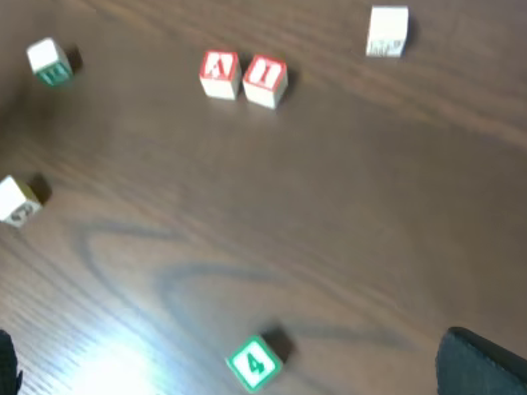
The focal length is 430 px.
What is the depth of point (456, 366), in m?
0.086
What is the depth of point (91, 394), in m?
0.358
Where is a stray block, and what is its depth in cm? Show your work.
Pixel: (388, 19)
Edges: (386, 7), (386, 56)
Apparent size = 56 - 7 = 49 px
Physical size ≈ 4.1 cm
Depth = focal length · physical size / apparent size = 430 · 4.1 / 49 = 36.0 cm
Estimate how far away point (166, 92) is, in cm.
42.8
